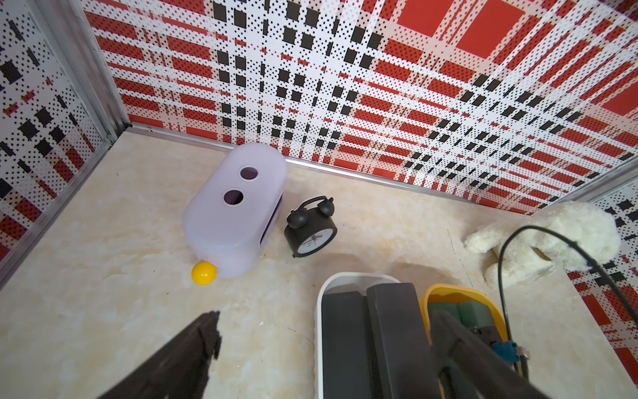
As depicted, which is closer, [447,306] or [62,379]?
[62,379]

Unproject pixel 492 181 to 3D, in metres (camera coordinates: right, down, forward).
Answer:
(0.496, -0.043, 0.655)

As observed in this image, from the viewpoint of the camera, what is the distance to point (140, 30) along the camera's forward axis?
36.8cm

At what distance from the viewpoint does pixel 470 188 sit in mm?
681

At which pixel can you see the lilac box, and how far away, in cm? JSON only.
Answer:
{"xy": [235, 214], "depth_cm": 30.2}

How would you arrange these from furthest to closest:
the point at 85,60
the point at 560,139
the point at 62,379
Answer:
the point at 560,139 → the point at 85,60 → the point at 62,379

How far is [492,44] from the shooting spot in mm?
383

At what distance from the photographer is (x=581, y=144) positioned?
542 millimetres

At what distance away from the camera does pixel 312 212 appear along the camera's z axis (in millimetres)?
371

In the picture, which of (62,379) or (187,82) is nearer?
(62,379)

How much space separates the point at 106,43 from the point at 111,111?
0.12 meters

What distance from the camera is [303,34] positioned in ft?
1.22

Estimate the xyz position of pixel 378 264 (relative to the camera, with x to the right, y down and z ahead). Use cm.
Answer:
(11.4, 12.8, 45.4)

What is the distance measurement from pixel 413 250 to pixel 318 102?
367 millimetres

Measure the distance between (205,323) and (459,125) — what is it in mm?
598

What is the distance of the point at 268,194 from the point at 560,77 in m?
0.58

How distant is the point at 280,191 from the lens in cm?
35.7

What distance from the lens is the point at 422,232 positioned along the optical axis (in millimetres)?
539
